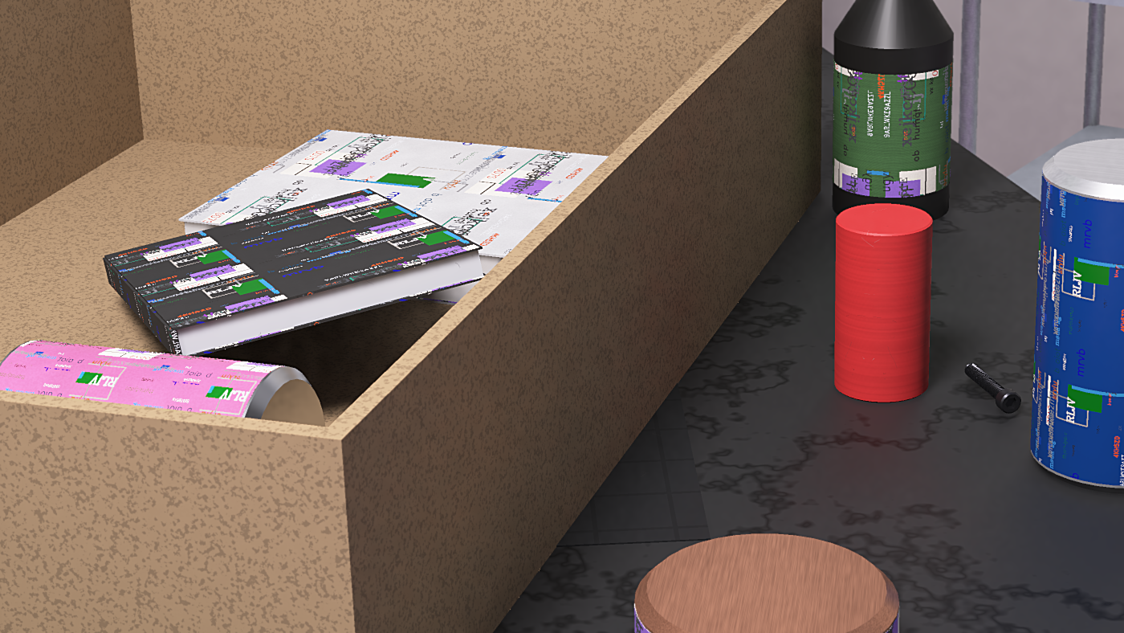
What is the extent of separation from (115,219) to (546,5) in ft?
0.821

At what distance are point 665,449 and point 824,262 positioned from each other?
0.228 metres

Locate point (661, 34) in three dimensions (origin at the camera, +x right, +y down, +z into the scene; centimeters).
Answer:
(5.2, -14.6, 124.1)

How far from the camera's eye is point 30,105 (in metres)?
1.249

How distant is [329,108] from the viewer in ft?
4.332

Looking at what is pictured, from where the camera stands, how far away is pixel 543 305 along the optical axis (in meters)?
0.841

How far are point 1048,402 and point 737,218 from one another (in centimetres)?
22.3

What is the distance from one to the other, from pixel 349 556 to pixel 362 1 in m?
0.644

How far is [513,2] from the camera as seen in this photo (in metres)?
1.262

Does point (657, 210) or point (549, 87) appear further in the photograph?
point (549, 87)

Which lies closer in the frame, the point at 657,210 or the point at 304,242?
the point at 657,210

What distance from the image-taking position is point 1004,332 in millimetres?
1059

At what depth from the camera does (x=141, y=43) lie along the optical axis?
1345mm

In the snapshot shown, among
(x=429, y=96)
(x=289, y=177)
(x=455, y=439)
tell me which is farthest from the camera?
(x=429, y=96)

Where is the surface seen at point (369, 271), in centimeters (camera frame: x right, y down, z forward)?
(-7.7, -1.8, 96.2)

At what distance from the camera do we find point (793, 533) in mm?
883

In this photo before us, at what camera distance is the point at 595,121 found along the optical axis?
127.1cm

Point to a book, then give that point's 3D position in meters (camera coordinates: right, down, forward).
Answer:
(288, 271), at (-0.113, -0.019, 0.992)
